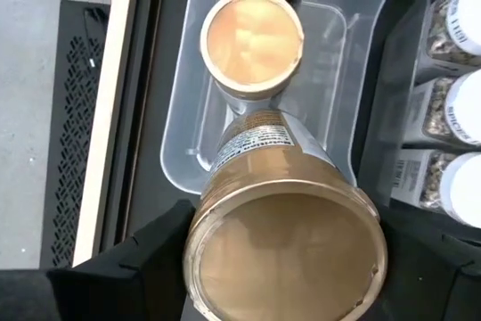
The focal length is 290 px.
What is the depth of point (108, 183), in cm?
26.3
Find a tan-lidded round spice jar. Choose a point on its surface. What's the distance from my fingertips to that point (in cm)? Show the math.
Where the fingertips would meet: pixel (275, 213), depth: about 11.0 cm
Tan-lidded round spice jar: pixel (286, 250), depth: about 7.9 cm
Forward = object depth - fingertip depth = 7.9 - 11.0 = -3.1 cm
Right of the fingertips: about 0.0 cm
Down from the fingertips: about 0.5 cm
Distance = sqrt(forward^2 + right^2 + down^2) = sqrt((-3.1)^2 + 0.0^2 + 0.5^2) = 3.1 cm
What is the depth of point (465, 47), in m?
0.170
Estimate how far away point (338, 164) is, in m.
0.278
